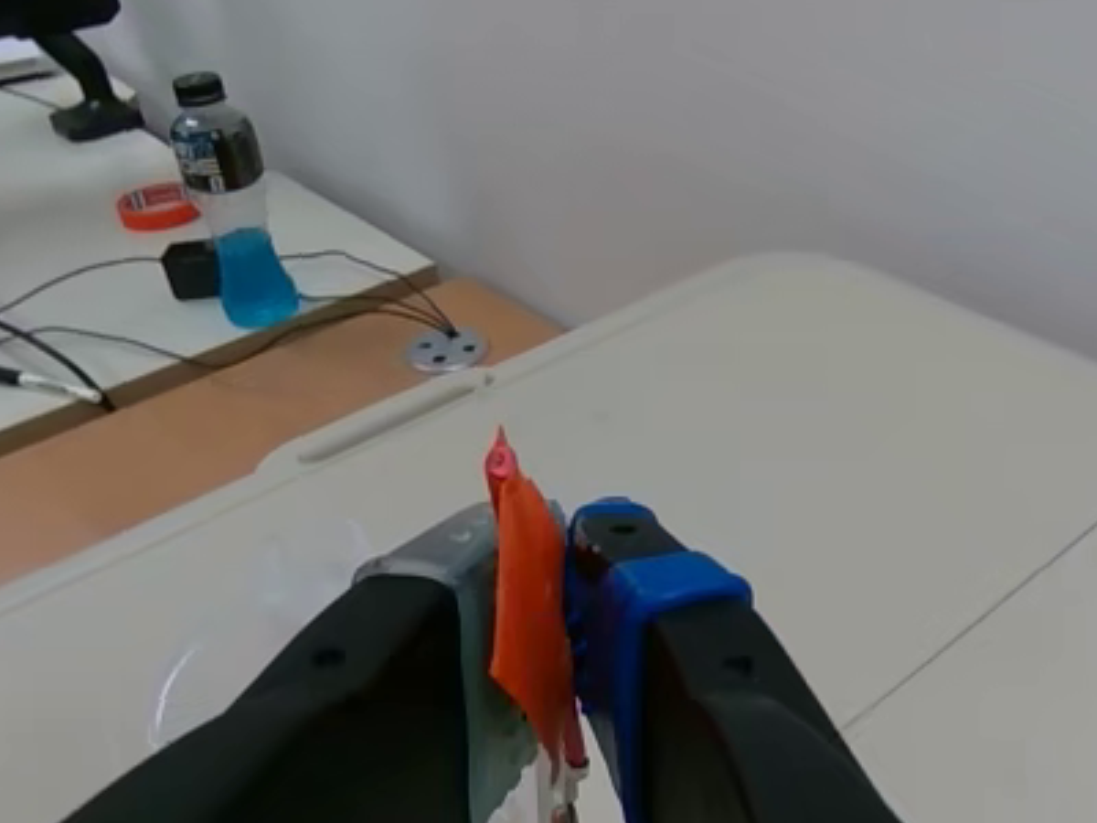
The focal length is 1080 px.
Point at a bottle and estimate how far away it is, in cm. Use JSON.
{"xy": [218, 146], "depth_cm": 89.0}
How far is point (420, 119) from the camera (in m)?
1.009
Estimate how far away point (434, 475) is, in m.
0.476
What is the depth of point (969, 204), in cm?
61.8
